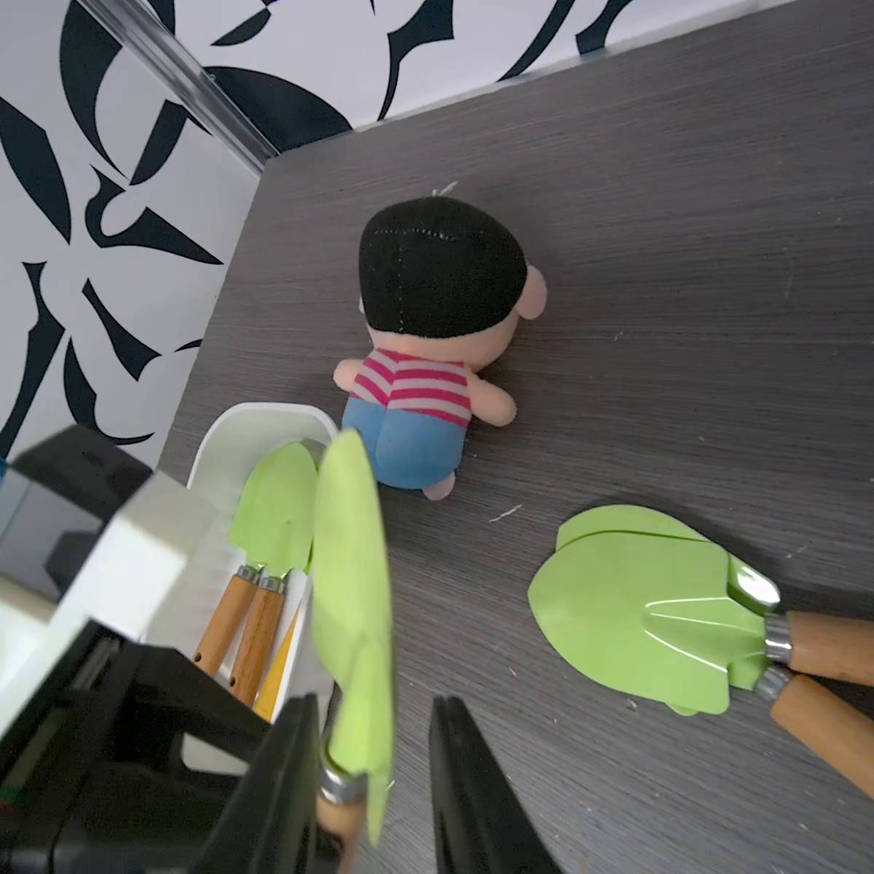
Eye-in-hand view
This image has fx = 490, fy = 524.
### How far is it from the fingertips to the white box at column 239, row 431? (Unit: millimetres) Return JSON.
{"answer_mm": 347}

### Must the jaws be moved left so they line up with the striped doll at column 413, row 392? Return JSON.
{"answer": false}

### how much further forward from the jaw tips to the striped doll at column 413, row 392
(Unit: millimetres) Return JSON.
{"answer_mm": 217}

